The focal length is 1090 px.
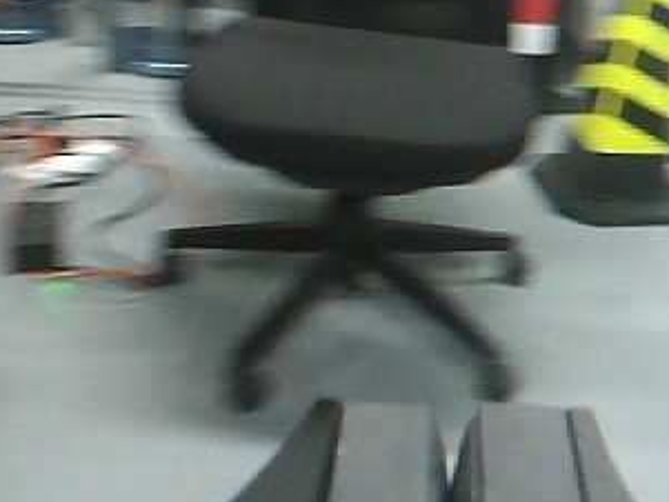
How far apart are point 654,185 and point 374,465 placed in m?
2.297

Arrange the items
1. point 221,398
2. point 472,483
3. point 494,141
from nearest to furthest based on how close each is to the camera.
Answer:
1. point 472,483
2. point 494,141
3. point 221,398

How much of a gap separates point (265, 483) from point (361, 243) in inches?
64.59

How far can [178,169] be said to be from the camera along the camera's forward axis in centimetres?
230.9

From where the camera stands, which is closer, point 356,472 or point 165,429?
point 356,472

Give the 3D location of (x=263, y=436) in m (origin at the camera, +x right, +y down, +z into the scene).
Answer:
(-0.097, 0.254, 1.534)

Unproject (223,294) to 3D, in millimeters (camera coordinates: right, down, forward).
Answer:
(-186, 71, 1880)

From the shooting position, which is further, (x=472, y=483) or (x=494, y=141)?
(x=494, y=141)

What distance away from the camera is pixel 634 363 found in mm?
1780

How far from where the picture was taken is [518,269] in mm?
1988

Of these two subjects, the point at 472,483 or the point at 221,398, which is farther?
the point at 221,398

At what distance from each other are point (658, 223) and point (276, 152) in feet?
3.707

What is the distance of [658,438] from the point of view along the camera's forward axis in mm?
1600

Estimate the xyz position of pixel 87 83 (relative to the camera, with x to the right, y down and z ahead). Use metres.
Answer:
(-0.592, -0.407, 2.734)

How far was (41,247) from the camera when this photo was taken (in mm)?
1883

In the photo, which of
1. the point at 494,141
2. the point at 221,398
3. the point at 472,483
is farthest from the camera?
the point at 221,398

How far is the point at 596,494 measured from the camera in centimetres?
10.2

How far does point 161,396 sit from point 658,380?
0.777 meters

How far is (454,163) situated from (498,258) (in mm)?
702

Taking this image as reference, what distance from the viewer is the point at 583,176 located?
227.7 cm

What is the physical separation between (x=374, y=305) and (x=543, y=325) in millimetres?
292

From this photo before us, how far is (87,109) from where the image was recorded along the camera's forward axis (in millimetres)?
2573

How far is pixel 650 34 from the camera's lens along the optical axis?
217.8cm
